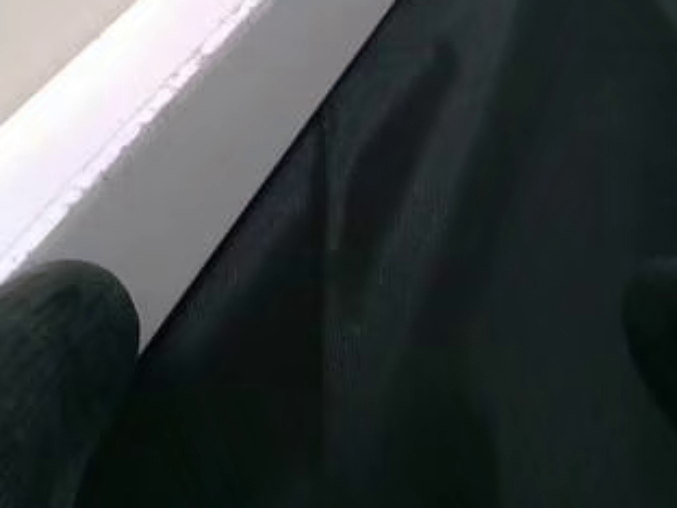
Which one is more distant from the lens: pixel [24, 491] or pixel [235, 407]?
Pixel [235, 407]
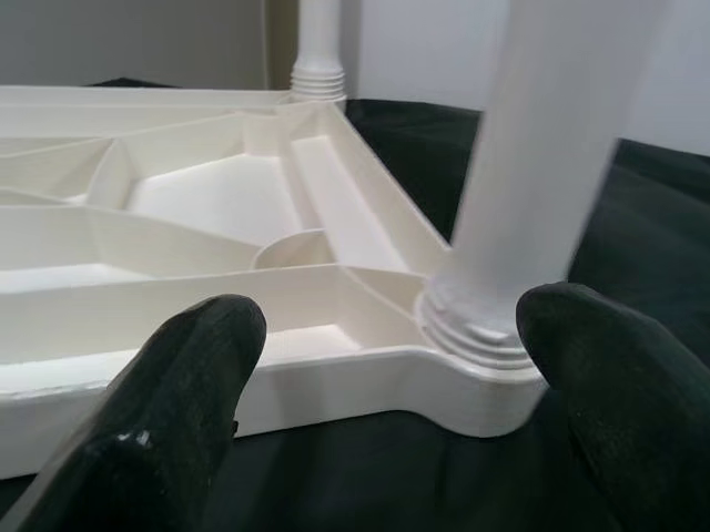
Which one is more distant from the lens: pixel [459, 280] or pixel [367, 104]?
Pixel [367, 104]
